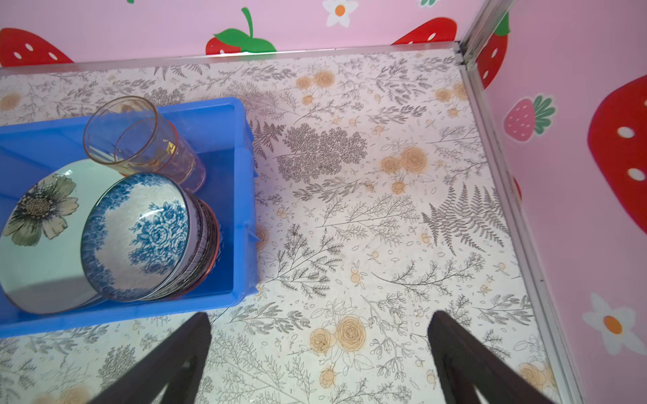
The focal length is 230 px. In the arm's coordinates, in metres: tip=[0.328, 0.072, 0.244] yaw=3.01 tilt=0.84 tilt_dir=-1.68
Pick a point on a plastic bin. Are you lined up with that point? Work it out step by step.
Plastic bin: pixel (227, 156)
Where the gripper would land if lowered straight down: (322, 302)
Gap right in the image ≈ -0.155 m
Gap up in the image ≈ 0.213 m
Image right, in the arm's axes = (cos(yaw), sin(yaw)) = (cos(3.01), sin(3.01)) = (-0.991, 0.131)
Image up, in the arm's axes = (-sin(yaw), cos(yaw)) = (-0.131, -0.991)
Move = gap right * image right + gap up * image up = -0.155 * (-0.991, 0.131) + 0.213 * (-0.131, -0.991) = (0.126, -0.231) m
New position = tip + move = (0.328, 0.072) + (0.126, -0.231) = (0.454, -0.159) m
Length of the move = sqrt(0.126^2 + (-0.231)^2) = 0.263 m
Lined up (within 0.02 m)? 0.263 >= 0.02, so no
